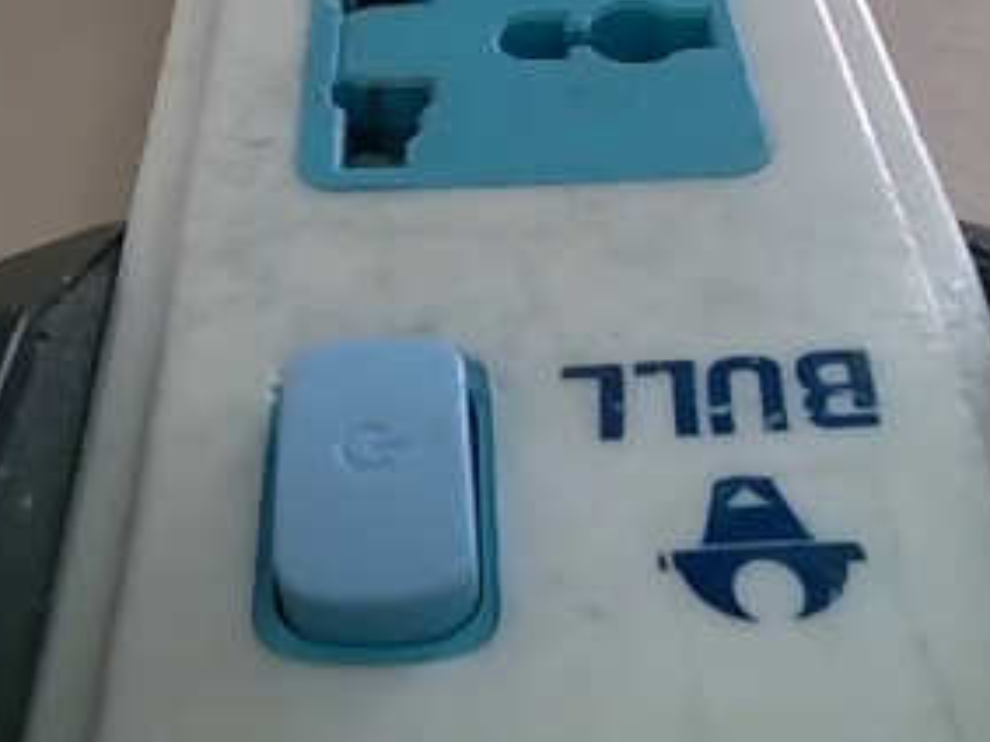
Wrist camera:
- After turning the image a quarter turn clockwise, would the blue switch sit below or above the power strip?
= above
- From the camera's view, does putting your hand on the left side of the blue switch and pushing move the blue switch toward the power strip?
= yes
